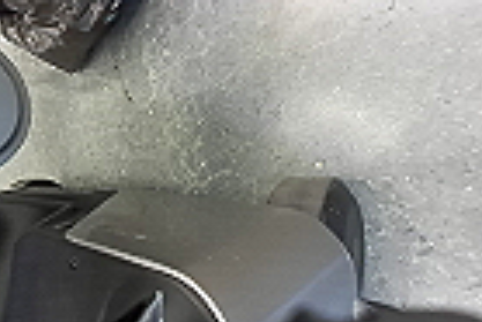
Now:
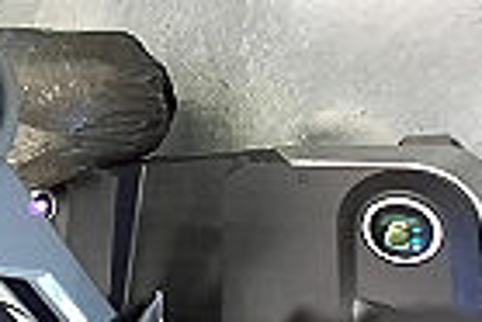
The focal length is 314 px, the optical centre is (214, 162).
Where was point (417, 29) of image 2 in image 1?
[320, 35]
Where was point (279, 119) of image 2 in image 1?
[179, 141]
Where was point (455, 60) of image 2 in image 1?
[362, 76]
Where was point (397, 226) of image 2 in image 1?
out of view
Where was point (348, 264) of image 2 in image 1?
out of view
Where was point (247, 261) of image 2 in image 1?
out of view
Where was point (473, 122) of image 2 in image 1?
[381, 158]
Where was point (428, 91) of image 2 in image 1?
[331, 115]
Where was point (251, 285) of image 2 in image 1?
out of view
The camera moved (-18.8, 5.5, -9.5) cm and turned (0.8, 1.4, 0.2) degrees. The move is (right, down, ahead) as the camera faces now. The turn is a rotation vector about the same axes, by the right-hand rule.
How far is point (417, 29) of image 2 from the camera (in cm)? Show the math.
In image 1: (320, 35)
Lens distortion: small
With the camera's turn undone = (320, 35) rotated by (-0.8, -1.4, -0.2) degrees = (311, 41)
Parallax in x = 311 - 417 = -106 px
Pixels from centre = 311 - 214 = 97 px
Depth = (focal length × move right - pixels from centre × move ahead) / parallax = (314 × (-18.8) - 97 × (-9.5)) / (-106) = (-5903.2 - (-921.5)) / (-106) = -4981.7 / (-106) = 47.0 cm
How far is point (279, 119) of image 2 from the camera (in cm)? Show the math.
In image 1: (179, 141)
Lens distortion: small
With the camera's turn undone = (179, 141) rotated by (-0.8, -1.4, -0.2) degrees = (171, 145)
Parallax in x = 171 - 279 = -108 px
Pixels from centre = 171 - 214 = -43 px
Depth = (focal length × move right - pixels from centre × move ahead) / parallax = (314 × (-18.8) - (-43) × (-9.5)) / (-108) = (-5903.2 - 408.5) / (-108) = -6311.7 / (-108) = 58.4 cm
